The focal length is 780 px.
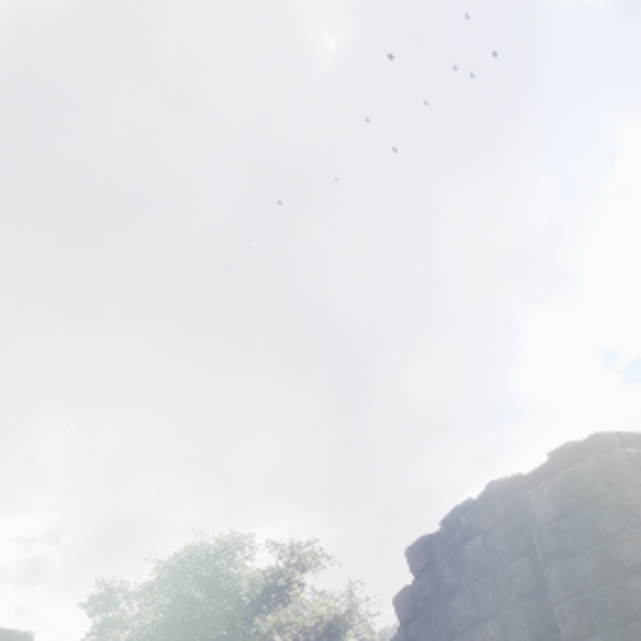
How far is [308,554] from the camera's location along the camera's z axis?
2012 cm

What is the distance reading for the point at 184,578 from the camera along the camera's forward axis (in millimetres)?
19105

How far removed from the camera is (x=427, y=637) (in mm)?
9102

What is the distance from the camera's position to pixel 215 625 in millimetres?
18450

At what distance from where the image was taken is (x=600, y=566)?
6.49 m

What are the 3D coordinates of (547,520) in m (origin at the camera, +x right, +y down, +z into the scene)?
(2.18, 1.98, 7.16)

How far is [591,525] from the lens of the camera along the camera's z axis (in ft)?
21.9

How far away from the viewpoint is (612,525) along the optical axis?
21.1 feet

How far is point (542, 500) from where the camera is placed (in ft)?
23.8

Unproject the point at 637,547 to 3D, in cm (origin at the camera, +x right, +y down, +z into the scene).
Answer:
(266, 195, 618)

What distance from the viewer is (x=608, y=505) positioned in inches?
257

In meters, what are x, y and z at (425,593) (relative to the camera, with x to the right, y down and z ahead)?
(1.32, 3.47, 9.23)
